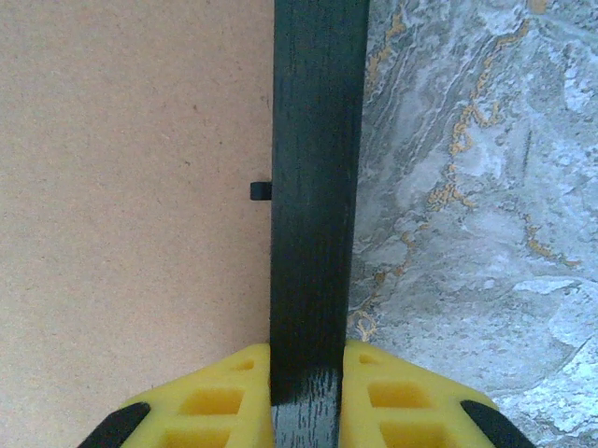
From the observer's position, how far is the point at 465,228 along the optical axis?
9.9 cm

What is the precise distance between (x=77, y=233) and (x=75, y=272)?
0.014 m

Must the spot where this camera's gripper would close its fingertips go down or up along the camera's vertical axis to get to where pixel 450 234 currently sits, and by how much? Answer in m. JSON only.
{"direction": "up", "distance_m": 0.033}

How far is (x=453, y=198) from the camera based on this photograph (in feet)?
0.321

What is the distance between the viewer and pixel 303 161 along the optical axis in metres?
0.078

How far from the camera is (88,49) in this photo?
0.103 m

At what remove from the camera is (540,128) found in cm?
9.1

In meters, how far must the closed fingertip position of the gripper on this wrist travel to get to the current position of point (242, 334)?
0.031

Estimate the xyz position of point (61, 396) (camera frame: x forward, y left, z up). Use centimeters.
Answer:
(13.6, 9.0, -6.5)

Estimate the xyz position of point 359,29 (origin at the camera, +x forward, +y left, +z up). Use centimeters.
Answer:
(7.2, -1.2, 3.9)

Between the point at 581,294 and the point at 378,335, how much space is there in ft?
0.185

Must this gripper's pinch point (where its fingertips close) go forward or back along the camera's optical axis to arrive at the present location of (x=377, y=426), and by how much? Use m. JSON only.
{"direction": "back", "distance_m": 0.037}

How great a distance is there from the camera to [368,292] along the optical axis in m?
0.108

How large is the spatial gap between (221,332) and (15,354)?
83 mm

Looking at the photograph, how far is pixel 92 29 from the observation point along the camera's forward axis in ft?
0.332

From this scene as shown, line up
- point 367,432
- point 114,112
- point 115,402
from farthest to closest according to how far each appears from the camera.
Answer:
1. point 115,402
2. point 114,112
3. point 367,432

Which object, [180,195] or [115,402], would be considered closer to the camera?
[180,195]

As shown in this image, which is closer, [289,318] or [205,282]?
[289,318]

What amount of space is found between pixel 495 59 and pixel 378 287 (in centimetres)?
6.6

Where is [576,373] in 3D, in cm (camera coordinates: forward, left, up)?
(10.4, -8.0, -4.3)

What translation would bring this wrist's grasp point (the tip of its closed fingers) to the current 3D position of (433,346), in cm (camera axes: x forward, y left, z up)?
(1.6, -3.9, -0.1)

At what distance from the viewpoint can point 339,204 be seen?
0.079 m

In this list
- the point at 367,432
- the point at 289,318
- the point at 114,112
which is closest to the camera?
the point at 367,432

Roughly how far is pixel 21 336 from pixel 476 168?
16.2 centimetres

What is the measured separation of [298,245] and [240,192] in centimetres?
3.3

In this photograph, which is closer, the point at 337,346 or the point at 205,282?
the point at 337,346

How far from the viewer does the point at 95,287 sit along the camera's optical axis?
12.2cm
